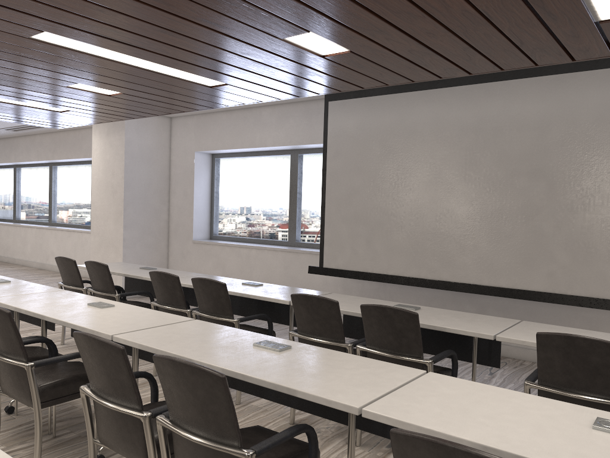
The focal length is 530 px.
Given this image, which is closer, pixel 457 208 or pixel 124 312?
pixel 124 312

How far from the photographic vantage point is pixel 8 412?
364 centimetres

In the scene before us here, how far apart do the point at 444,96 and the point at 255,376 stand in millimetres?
3973

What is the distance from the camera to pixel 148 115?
5917 millimetres

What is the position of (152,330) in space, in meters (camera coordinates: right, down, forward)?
(-0.84, 0.56, 2.93)

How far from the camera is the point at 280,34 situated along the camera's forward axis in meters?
3.01

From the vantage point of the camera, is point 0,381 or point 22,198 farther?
point 22,198

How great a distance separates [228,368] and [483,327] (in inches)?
68.7

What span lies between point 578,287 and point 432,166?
5.77 feet

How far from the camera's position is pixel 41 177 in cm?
1230

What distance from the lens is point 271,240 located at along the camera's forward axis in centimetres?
800

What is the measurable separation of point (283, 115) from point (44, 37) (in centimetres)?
433

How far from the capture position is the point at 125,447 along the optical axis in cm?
224

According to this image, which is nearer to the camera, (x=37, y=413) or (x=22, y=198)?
(x=37, y=413)

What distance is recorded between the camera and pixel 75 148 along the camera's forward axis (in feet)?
34.8

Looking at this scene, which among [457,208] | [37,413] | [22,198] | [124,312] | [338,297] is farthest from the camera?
[22,198]

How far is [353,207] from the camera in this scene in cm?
592

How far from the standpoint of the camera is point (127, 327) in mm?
2965

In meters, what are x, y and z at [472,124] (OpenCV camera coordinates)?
(1.61, -1.01, 5.10)

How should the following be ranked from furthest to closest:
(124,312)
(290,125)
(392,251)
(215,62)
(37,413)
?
1. (290,125)
2. (392,251)
3. (215,62)
4. (124,312)
5. (37,413)

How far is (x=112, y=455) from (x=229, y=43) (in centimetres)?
254

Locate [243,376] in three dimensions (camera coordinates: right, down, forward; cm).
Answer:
(-26, 61, 221)

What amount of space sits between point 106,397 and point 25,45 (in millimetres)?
2380
